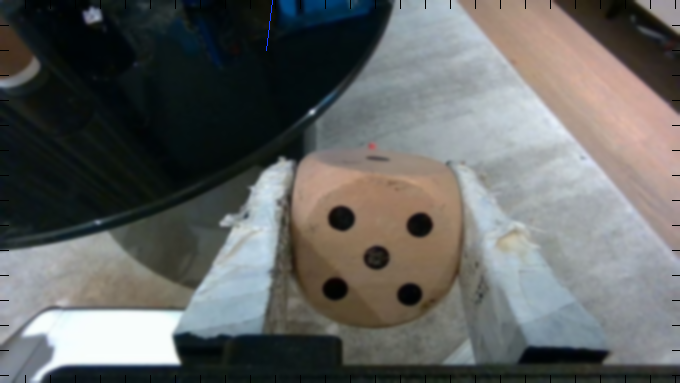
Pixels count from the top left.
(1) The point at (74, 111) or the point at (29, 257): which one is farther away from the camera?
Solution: the point at (29, 257)
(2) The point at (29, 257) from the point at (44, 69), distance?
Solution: around 55.7 centimetres
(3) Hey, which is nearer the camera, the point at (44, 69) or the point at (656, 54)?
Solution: the point at (44, 69)
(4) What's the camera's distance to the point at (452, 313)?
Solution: around 67.7 centimetres
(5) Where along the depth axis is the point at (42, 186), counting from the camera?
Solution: around 37.1 centimetres
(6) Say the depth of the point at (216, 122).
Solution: around 40.4 centimetres
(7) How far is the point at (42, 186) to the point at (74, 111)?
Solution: around 11.0 centimetres
